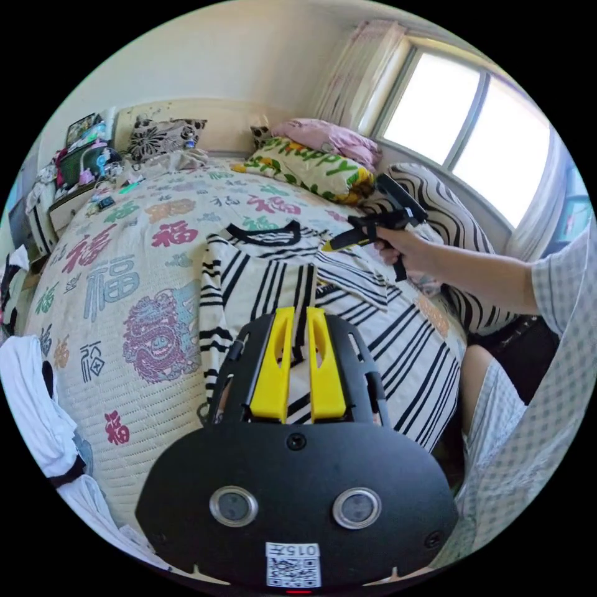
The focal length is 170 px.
Question: Which is farther from the spot the photo was taken from, pixel (x=188, y=414) or pixel (x=337, y=166)?
Answer: pixel (x=337, y=166)

Question: Along the optical axis, what's the offset from pixel (x=174, y=339) to pixel (x=293, y=279)? Measure in mm.
Answer: 167

Question: Is pixel (x=333, y=287) nearer to the point the photo was taken from than pixel (x=299, y=185)?
Answer: Yes

Question: Between pixel (x=188, y=414) and pixel (x=174, y=339), how far is it? Measure in mm.
Answer: 126

Question: What's the 3D distance pixel (x=333, y=287) to pixel (x=293, y=279)? Measure in mm.
Answer: 103

Question: Camera distance of pixel (x=294, y=421)? Measure in mm.
Answer: 230

